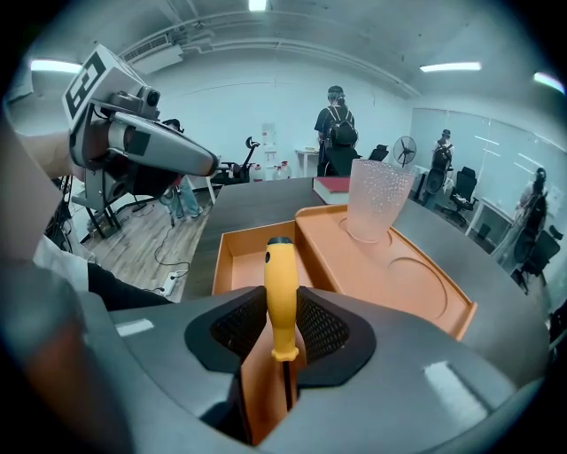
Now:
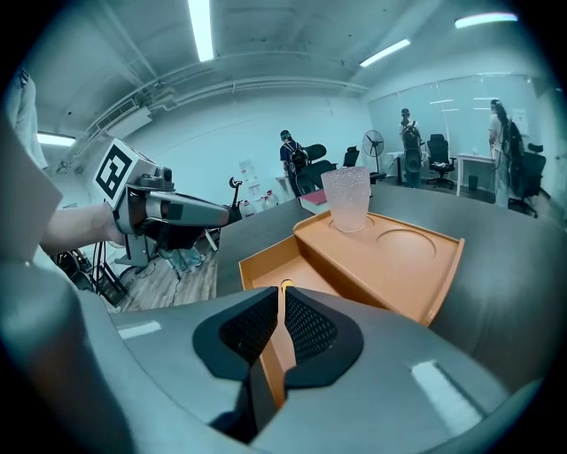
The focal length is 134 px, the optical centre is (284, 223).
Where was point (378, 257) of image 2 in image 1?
[386, 289]
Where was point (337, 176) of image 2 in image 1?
[376, 169]
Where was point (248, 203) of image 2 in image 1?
[260, 168]
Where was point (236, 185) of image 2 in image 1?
[252, 146]
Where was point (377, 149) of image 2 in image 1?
[407, 157]
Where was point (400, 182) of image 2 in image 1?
[416, 198]
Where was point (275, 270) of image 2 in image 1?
[261, 253]
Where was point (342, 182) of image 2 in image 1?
[379, 179]
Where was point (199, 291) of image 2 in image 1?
[189, 241]
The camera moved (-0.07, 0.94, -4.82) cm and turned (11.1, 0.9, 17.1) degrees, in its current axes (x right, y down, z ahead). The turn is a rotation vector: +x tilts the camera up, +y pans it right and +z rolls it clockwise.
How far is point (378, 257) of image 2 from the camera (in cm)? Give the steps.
Same point in image 1: (386, 289)
Lens distortion: too large to triangulate
Estimated depth ≈ 14.4 cm
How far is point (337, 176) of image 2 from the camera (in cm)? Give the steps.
Same point in image 1: (376, 169)
Lens distortion: too large to triangulate
Estimated depth ≈ 17.5 cm
